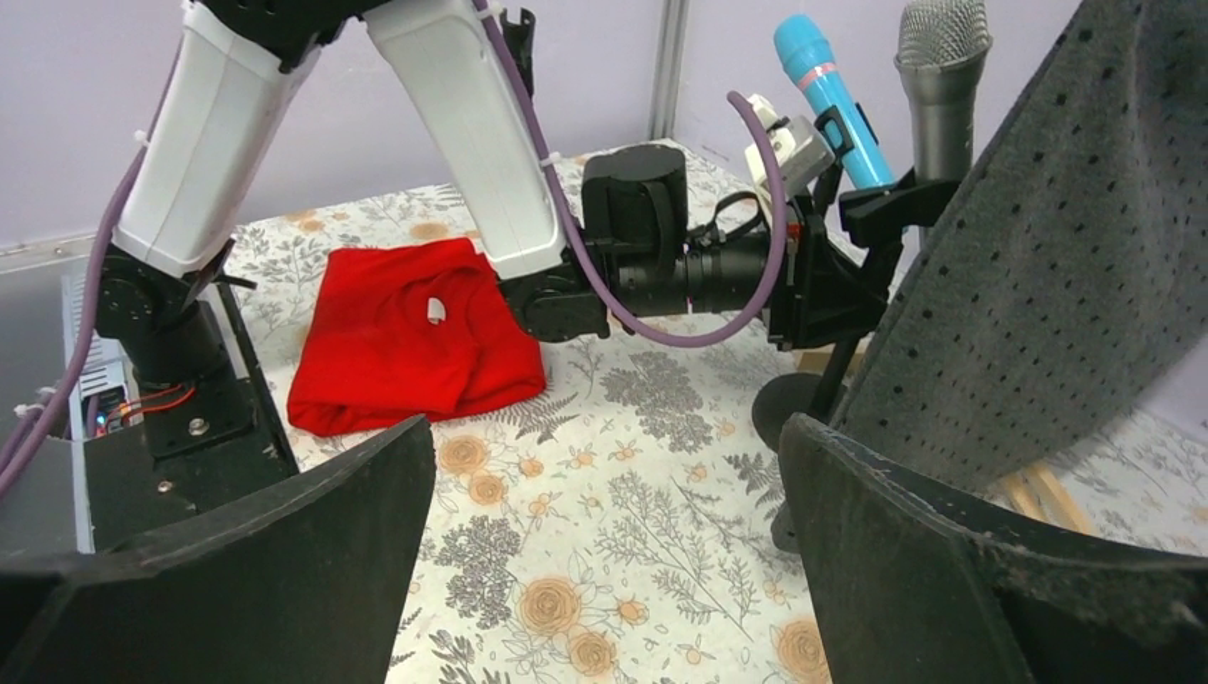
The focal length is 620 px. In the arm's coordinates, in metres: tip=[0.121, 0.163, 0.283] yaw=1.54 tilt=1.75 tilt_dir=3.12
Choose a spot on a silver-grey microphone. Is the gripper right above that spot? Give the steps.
Silver-grey microphone: at (945, 42)
Where the gripper would land: below the picture
Error right in the picture ≈ 0.176 m
Error up in the picture ≈ 0.249 m
Picture right, in the arm's axes = (cos(yaw), sin(yaw)) = (cos(1.54), sin(1.54)) = (0.031, 1.000)
Picture up, in the arm's axes = (-sin(yaw), cos(yaw)) = (-1.000, 0.031)
Move = error right × picture right + error up × picture up = 0.176 × (0.031, 1.000) + 0.249 × (-1.000, 0.031) = (-0.244, 0.184) m
New position = tip + move = (0.121, 0.163) + (-0.244, 0.184) = (-0.123, 0.347) m
Length of the move = √((-0.244)² + 0.184²) = 0.306 m
Lined up (within 0.02 m)? 0.306 ≥ 0.02, so no
